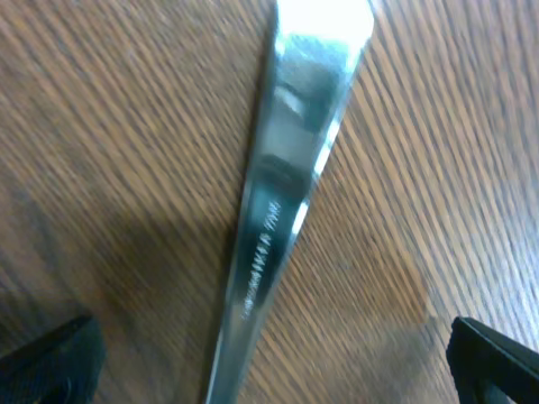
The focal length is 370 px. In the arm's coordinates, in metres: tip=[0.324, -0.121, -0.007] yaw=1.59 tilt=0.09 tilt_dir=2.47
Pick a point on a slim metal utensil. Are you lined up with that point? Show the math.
Slim metal utensil: pixel (322, 31)
Spot straight below the gripper: (269, 324)
Error right in the image: about 0.010 m
Error up in the image: about 0.072 m
Image right, in the arm's axes = (cos(yaw), sin(yaw)) = (cos(1.59), sin(1.59)) = (-0.019, 1.000)
Image up, in the arm's axes = (-sin(yaw), cos(yaw)) = (-1.000, -0.019)
Move = error right * image right + error up * image up = 0.010 * (-0.019, 1.000) + 0.072 * (-1.000, -0.019) = (-0.072, 0.009) m
Goal = tip + move = (0.324, -0.121) + (-0.072, 0.009) = (0.252, -0.112) m
Length of the move = sqrt((-0.072)^2 + 0.009^2) = 0.073 m
Lined up (within 0.02 m)? 0.073 >= 0.02, so no
